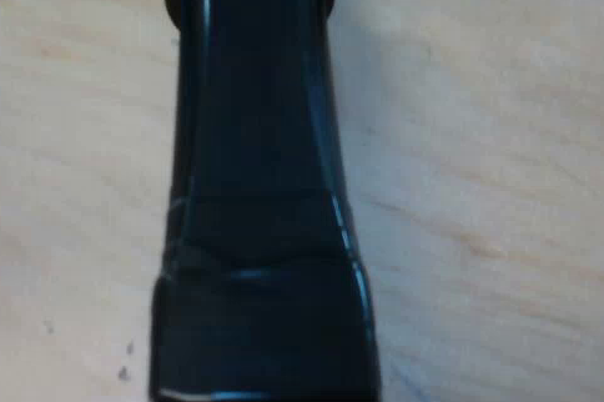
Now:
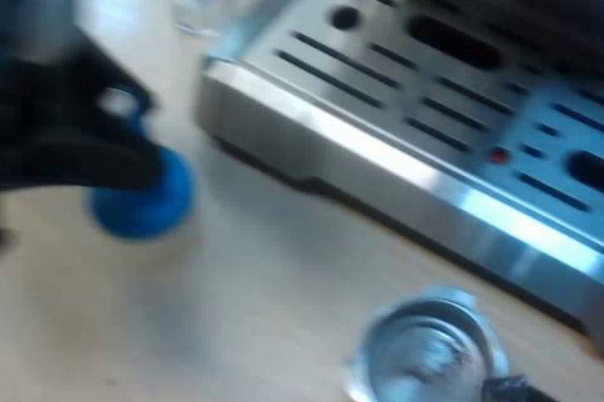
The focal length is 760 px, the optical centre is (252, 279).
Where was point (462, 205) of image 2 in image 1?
out of view
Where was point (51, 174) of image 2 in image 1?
out of view
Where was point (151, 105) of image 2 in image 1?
out of view
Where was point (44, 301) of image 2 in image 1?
out of view
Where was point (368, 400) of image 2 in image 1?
out of view
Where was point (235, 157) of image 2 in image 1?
out of view
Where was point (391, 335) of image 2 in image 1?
out of view
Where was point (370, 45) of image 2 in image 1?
out of view
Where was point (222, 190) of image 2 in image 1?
out of view
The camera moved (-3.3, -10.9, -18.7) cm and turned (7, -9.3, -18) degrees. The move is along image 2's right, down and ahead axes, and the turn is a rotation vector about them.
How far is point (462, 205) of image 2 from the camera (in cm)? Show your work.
Match in image 1: out of view, so can't triangulate
Depth ≈ 35.5 cm
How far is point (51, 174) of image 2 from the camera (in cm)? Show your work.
Match in image 1: out of view, so can't triangulate
Depth ≈ 29.4 cm
